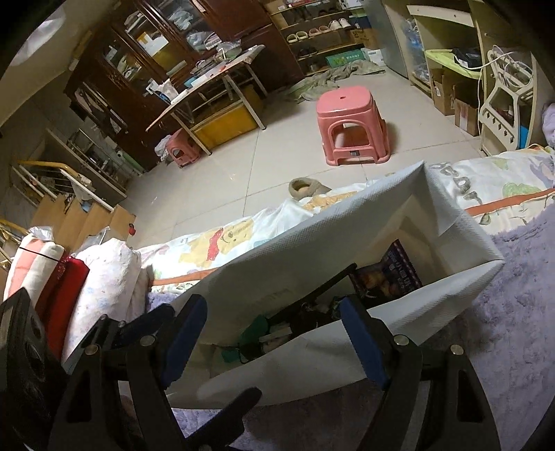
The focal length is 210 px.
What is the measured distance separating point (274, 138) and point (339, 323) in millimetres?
1290

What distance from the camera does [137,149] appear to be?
213.0 cm

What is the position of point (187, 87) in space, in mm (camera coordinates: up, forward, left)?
(1162, 1201, 661)

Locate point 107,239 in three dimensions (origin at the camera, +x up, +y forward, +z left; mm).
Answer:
(8, 681, 687)

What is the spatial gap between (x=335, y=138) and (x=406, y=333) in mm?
1029

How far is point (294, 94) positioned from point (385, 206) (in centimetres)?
171.6

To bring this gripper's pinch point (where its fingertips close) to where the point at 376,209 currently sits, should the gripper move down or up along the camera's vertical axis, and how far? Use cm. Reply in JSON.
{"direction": "up", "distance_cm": 5.9}

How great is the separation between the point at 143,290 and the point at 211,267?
24.0cm

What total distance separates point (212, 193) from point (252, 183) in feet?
1.021

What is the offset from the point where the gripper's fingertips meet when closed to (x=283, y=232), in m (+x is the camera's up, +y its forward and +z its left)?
(0.042, 0.025, -0.006)

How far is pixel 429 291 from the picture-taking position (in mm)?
108

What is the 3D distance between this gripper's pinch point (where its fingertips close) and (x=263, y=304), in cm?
9.1

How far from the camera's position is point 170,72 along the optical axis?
1.363 m

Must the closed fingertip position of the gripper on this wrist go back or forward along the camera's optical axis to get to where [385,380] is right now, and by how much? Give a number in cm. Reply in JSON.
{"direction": "back", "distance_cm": 7.4}

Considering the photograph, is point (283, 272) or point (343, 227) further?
point (283, 272)

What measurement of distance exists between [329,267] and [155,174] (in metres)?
2.637

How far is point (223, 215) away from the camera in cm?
106.8

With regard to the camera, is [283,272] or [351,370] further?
[283,272]

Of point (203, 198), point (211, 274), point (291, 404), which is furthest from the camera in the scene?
point (203, 198)

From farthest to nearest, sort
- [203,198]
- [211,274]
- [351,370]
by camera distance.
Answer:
[203,198]
[211,274]
[351,370]

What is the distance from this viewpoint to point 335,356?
13.0cm

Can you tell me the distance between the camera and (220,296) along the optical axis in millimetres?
185

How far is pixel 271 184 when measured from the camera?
100.5 centimetres

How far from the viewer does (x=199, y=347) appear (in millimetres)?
287

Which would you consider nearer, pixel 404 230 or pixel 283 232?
pixel 283 232

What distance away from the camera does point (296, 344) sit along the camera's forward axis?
0.142 m

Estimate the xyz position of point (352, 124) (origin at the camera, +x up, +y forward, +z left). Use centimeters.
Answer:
(59.5, 92.2, -40.0)
